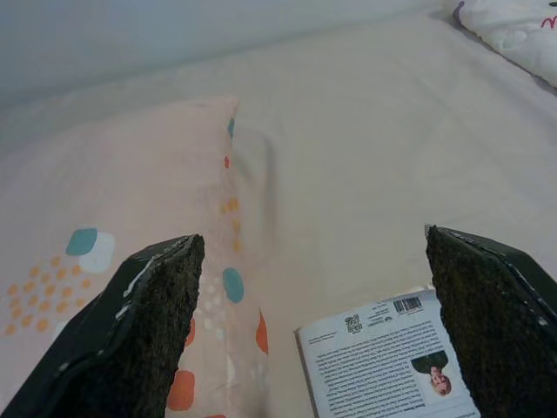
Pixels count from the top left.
Looking through the camera, the book near (x=383, y=357) is about 339 mm away.
The spot at pixel (x=475, y=291) is at a depth of 79 mm.
Comparing the spot at pixel (x=120, y=64) and the spot at pixel (x=428, y=363), the smaller distance from the camera belongs to the spot at pixel (x=428, y=363).
